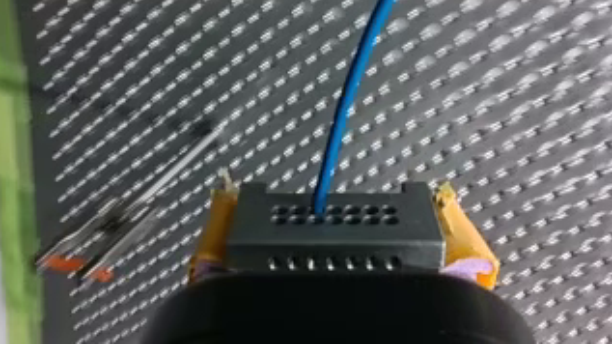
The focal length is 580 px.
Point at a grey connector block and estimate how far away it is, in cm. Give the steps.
Location: (375, 232)
Edge pixels: (232, 228), (439, 228)
Size in pixels = 439 - 232 = 207 px
Physical size ≈ 4.0 cm
Distance = focal length × physical size / size in pixels = 580 × 4.0 / 207 = 11.2 cm
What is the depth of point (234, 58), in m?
0.39
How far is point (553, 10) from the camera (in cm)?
32.1
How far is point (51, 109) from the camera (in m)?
0.44
